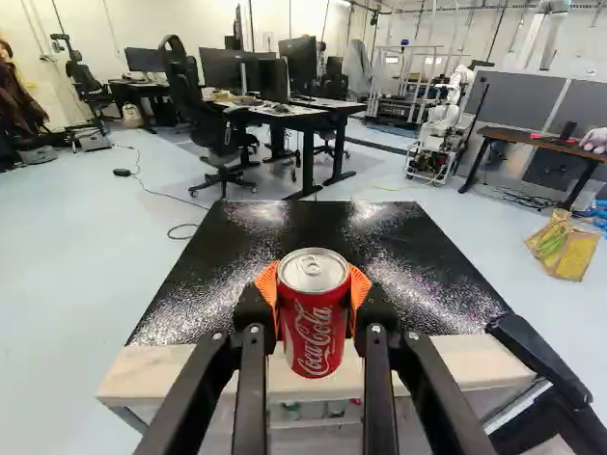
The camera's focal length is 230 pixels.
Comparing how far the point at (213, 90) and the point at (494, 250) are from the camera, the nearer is the point at (494, 250).
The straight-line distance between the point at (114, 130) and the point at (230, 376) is 19 ft.
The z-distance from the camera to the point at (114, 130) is 14 ft.
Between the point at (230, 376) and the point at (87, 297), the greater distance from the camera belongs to the point at (87, 297).
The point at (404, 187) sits 9 ft from the camera.
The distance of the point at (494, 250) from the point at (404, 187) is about 4 ft.
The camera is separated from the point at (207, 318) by 1 ft.
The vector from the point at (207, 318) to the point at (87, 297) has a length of 5 ft.
